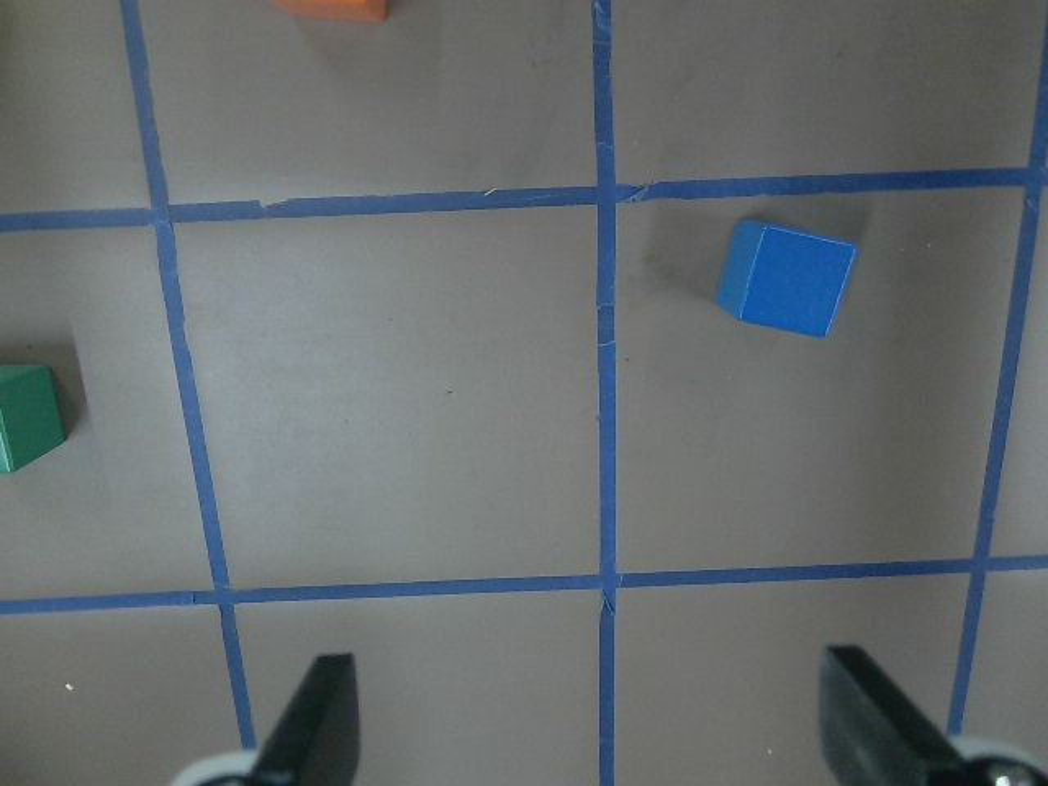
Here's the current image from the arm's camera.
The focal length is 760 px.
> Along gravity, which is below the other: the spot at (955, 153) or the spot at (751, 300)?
The spot at (955, 153).
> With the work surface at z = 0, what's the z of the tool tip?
292 millimeters.
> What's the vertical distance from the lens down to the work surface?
429 millimeters.
